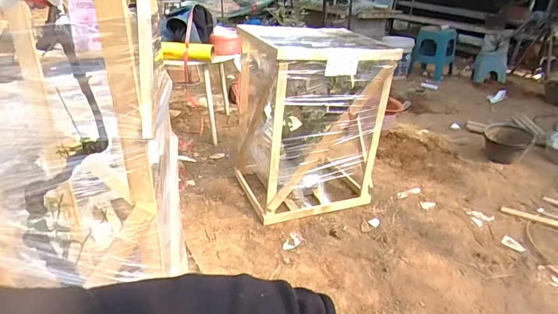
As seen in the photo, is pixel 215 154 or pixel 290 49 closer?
pixel 290 49

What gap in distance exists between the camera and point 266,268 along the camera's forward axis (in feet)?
4.50

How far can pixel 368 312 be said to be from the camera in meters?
1.21

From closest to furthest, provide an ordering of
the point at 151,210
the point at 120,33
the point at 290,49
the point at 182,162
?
the point at 120,33, the point at 151,210, the point at 290,49, the point at 182,162

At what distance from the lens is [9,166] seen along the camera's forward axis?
26.30 inches

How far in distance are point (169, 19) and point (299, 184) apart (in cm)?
120.9

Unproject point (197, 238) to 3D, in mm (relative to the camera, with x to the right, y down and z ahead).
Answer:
(-306, 309, 1476)

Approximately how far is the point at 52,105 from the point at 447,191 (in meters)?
1.76

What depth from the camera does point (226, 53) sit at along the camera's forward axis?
2.30m

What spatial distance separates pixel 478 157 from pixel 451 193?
614mm

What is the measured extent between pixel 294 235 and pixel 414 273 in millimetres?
458

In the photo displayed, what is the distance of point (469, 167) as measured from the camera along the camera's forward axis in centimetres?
214.2

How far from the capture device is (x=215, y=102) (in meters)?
2.77

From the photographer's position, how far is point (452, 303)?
130.5cm

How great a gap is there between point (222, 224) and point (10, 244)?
0.93 meters

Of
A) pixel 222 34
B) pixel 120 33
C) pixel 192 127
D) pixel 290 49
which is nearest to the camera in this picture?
pixel 120 33

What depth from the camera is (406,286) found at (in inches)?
53.59

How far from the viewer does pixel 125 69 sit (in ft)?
1.76

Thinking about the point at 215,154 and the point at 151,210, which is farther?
the point at 215,154

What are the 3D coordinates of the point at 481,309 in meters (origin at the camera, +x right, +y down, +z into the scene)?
(0.668, 0.503, 1.289)

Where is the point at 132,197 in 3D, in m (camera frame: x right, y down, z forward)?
(-0.237, 0.066, 0.634)

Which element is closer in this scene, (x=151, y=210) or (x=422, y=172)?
(x=151, y=210)

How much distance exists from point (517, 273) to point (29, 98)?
5.225ft
